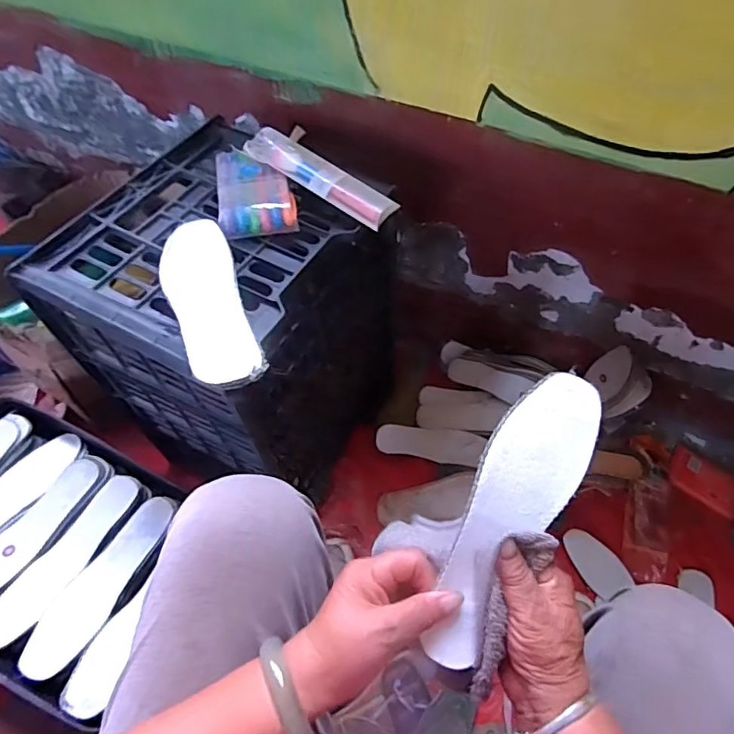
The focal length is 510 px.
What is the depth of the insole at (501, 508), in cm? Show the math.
Edge pixels: (584, 379), (425, 652)
Actual size ~ 22.5 cm
Size in pixels = sqrt((584 - 425)**2 + (652 - 379)**2) = 316 px
Depth = focal length * actual size / size in pixels = 510 * 22.5 / 316 = 36.3 cm
